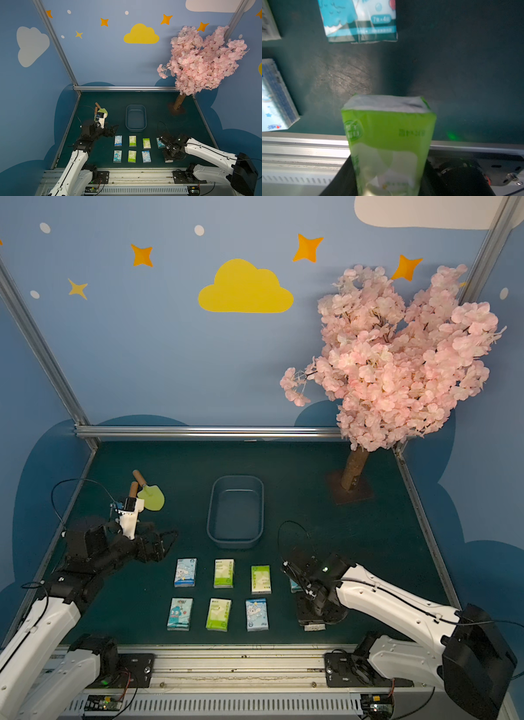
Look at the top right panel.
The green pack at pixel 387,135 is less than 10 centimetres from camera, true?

Yes.

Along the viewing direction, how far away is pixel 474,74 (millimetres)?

Roughly 131 millimetres.

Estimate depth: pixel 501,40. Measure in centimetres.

Roughly 11.8 centimetres.

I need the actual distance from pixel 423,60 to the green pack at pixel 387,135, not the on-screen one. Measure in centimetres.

Roughly 9.0 centimetres.

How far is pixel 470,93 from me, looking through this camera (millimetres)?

Roughly 143 millimetres.

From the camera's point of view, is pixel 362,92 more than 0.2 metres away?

No.

